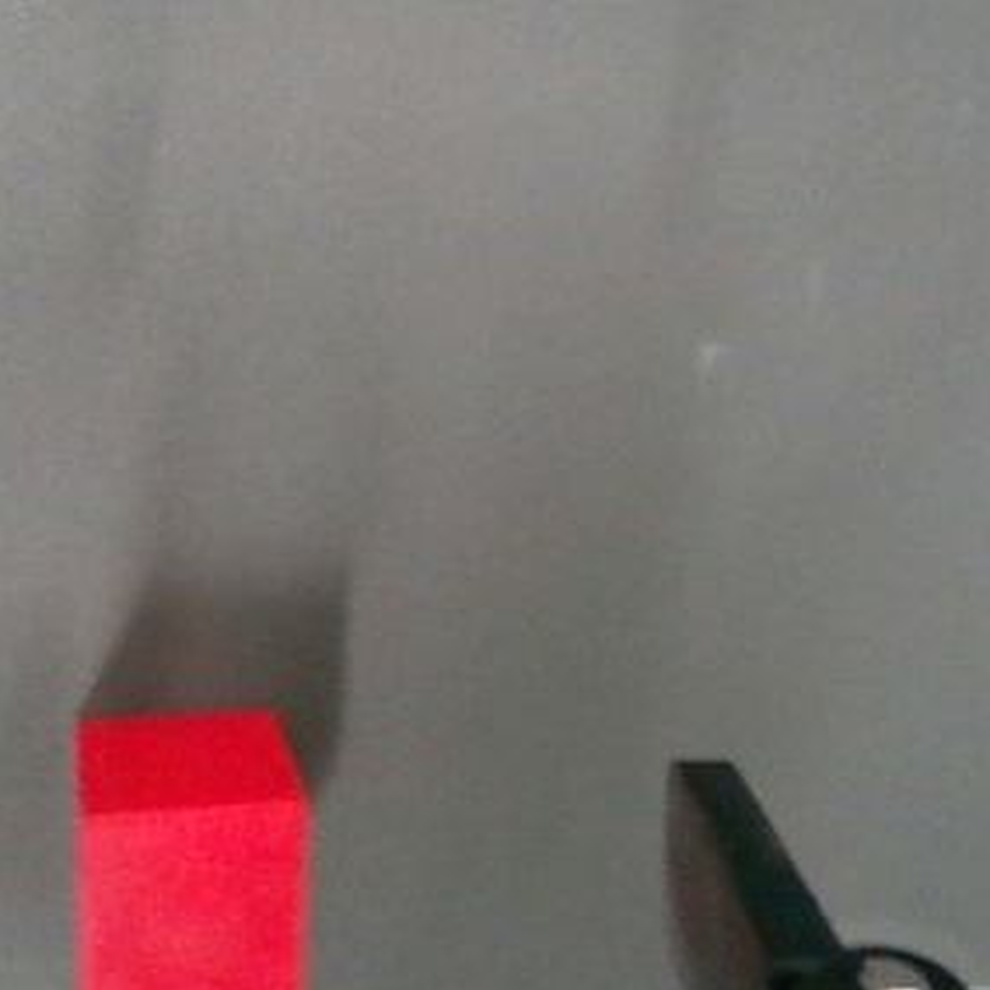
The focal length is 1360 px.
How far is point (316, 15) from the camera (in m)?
0.222
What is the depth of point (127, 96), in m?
0.218
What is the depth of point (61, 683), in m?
0.230
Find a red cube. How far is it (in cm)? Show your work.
Pixel: (190, 799)
Opposite edges: (78, 865), (306, 865)
Size in pixels = 306 - 78 = 228 px
Real size ≈ 3.4 cm
Distance = focal length · real size / size in pixels = 1360 · 3.4 / 228 = 20.3 cm
